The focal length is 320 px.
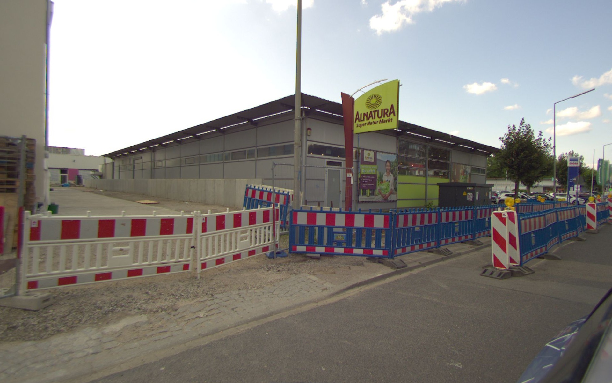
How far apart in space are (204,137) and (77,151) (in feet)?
204

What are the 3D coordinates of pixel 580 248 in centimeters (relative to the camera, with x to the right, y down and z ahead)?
(764, 159, 867)

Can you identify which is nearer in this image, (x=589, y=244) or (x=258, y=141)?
(x=589, y=244)

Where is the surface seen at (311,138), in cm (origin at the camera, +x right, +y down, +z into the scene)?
(43, -215, 1452)

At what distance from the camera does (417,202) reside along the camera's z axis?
20.9 m

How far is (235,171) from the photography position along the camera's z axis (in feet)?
62.1

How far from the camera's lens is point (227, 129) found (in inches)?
762

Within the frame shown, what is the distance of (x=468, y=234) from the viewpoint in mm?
9152

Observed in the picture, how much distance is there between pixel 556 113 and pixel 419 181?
13610 millimetres

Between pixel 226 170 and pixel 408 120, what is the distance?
36.1 feet

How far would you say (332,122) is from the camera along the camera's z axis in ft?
50.7

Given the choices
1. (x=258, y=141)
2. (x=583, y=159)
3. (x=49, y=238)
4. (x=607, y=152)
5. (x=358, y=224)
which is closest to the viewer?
(x=49, y=238)

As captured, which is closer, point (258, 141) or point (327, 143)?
point (327, 143)

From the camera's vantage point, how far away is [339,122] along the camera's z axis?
1573 centimetres

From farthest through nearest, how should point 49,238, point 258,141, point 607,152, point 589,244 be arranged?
point 607,152
point 258,141
point 589,244
point 49,238

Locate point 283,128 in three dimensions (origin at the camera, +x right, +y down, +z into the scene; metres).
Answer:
(-0.86, -2.74, 15.27)

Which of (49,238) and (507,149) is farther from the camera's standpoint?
(507,149)

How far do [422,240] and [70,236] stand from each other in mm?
8892

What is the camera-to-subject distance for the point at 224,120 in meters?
17.8

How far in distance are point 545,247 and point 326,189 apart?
9086 millimetres

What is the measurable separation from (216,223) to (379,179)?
13.8 metres

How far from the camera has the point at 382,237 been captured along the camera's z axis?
32.0 ft

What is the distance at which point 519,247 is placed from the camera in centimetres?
632
